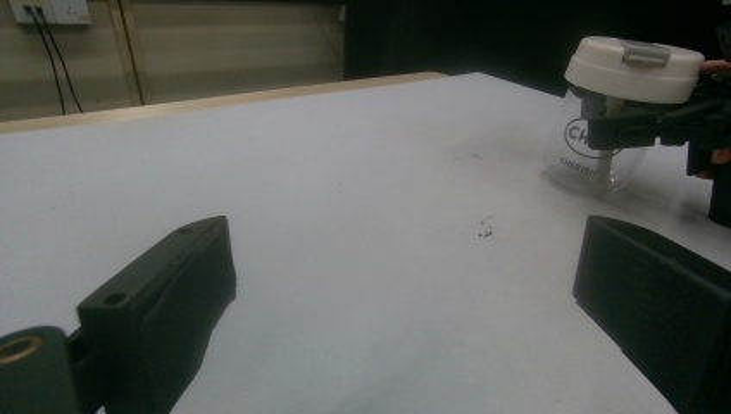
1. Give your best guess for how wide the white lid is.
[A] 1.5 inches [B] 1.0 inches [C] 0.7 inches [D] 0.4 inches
[A]
